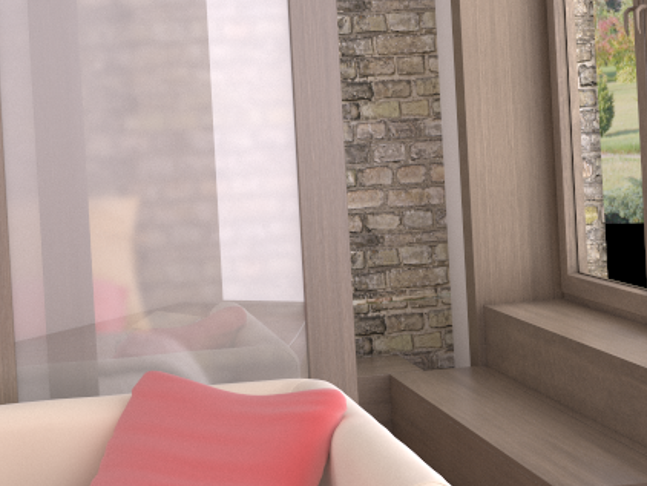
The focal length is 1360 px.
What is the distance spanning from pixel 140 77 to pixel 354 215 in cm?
308

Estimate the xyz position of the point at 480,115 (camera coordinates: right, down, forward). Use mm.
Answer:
(626, -508, 5409)

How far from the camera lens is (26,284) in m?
2.75

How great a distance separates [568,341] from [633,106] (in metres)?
0.85

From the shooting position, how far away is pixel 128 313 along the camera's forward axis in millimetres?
2798

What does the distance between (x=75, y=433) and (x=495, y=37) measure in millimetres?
3296

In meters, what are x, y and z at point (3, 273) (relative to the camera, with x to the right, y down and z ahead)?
(-0.64, 0.06, 2.73)

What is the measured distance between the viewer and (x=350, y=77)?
226 inches

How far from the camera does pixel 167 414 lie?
2.44m

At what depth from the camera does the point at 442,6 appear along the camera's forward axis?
569cm

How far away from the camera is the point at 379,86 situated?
577 centimetres

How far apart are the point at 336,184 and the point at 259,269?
238mm

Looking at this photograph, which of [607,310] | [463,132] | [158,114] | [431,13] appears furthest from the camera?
[431,13]

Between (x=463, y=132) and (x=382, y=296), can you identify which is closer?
(x=463, y=132)

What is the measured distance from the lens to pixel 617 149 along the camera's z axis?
16.1ft

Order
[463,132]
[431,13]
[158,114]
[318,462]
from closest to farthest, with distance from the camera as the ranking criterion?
1. [318,462]
2. [158,114]
3. [463,132]
4. [431,13]

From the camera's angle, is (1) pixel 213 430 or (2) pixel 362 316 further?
(2) pixel 362 316

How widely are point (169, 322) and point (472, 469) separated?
1.87m

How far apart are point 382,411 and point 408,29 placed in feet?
5.30

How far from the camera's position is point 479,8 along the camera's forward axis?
5.38 m

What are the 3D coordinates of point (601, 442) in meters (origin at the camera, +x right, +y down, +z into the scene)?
(0.84, 0.60, 4.16)

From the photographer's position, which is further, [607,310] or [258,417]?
[607,310]

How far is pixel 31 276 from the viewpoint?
9.03 ft
